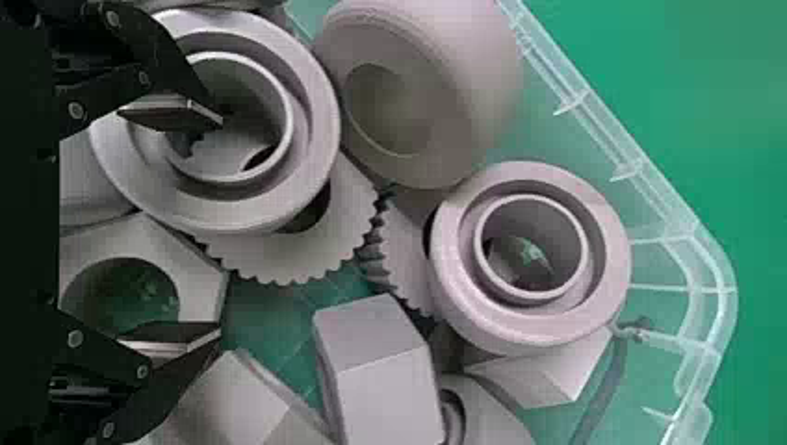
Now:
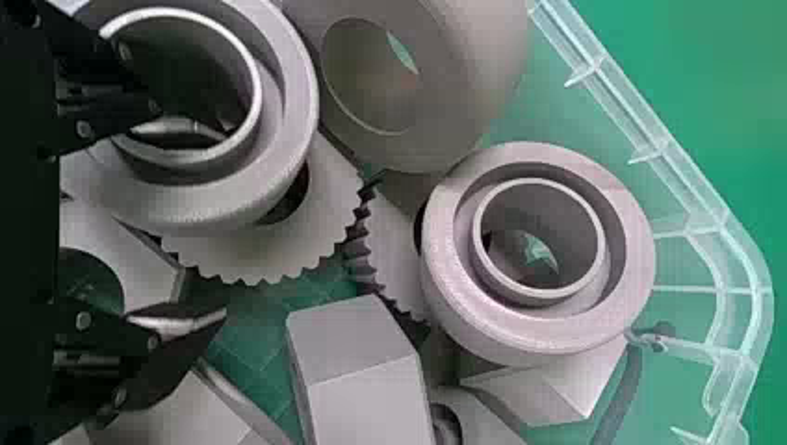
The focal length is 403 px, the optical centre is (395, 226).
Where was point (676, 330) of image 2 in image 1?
[654, 324]
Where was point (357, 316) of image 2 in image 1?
[375, 315]
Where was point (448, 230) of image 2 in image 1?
[452, 240]
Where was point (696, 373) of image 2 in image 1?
[670, 361]
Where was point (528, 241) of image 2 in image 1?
[524, 245]
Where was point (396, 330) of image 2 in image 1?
[408, 326]
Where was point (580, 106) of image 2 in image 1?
[568, 130]
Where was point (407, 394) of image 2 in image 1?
[418, 379]
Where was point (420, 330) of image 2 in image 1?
[428, 324]
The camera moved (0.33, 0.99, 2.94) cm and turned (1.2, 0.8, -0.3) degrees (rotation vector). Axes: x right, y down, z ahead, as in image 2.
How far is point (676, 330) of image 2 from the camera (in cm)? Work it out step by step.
Match in image 1: (654, 324)
Lens distortion: small
Without the rotation = (654, 324) rotated by (-1.2, -0.8, 0.3) degrees = (647, 333)
Parallax in x = 647 - 676 = -29 px
Pixels from centre = 647 - 395 = 252 px
Depth = (focal length · move right - pixels from centre · move ahead) / parallax = (403 · 0.33 - 252 · 2.94) / (-29) = (132.99 - 740.88) / (-29) = -607.89 / (-29) = 21.0 cm
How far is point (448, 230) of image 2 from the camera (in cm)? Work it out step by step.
Match in image 1: (452, 240)
Lens distortion: small
Without the rotation = (452, 240) rotated by (-1.2, -0.8, 0.3) degrees = (446, 249)
Parallax in y = 249 - 230 = 19 px
Pixels from centre = 249 - 226 = 23 px
Depth = (focal length · move down - pixels from centre · move ahead) / parallax = (403 · 0.99 - 23 · 2.94) / 19 = (398.97 - 67.62) / 19 = 331.35 / 19 = 17.4 cm
